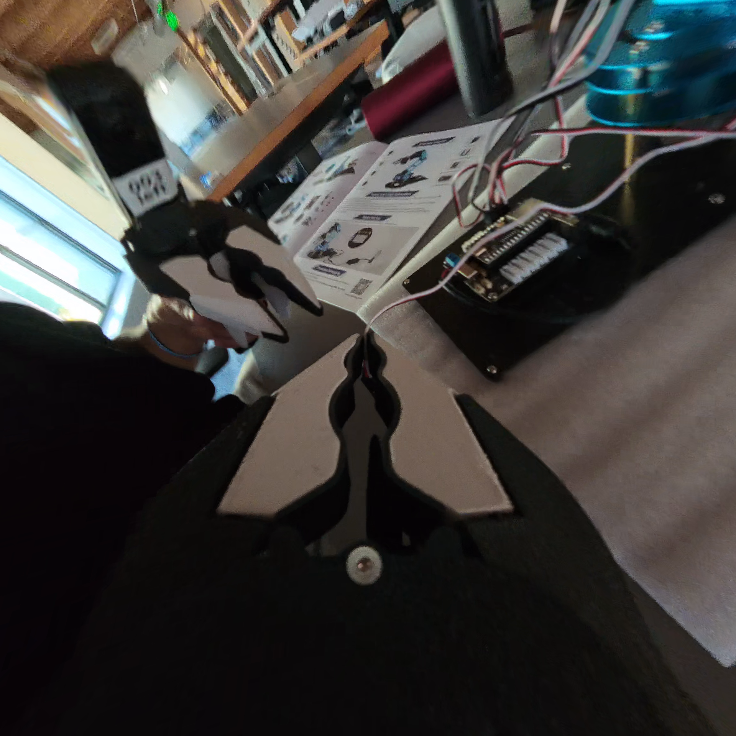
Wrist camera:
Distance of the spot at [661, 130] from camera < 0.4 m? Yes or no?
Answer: yes
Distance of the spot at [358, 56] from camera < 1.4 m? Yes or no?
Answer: yes
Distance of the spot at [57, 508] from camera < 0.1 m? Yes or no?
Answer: no
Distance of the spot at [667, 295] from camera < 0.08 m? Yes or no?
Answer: no
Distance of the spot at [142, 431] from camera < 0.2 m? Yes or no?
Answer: no
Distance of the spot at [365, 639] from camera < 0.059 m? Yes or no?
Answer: yes
